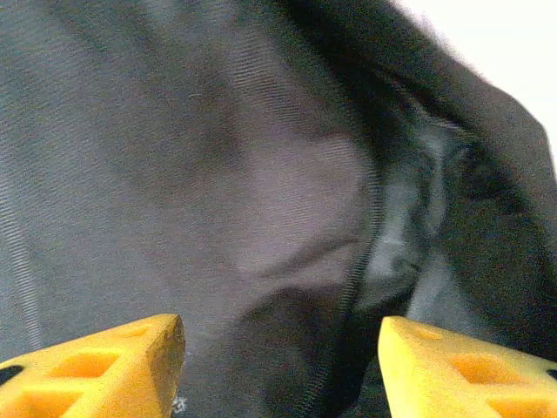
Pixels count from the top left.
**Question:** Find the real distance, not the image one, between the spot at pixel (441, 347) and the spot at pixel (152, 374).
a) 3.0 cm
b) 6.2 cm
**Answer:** b

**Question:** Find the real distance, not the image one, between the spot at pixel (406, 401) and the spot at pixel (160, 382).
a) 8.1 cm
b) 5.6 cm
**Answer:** b

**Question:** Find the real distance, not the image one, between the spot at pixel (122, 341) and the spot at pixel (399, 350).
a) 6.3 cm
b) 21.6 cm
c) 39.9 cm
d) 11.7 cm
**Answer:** a

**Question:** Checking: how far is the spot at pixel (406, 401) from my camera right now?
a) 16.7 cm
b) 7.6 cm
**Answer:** b

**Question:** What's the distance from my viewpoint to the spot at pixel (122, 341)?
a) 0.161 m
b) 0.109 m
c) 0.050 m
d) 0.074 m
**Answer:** d

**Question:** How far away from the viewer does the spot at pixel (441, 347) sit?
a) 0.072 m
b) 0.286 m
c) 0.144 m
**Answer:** a

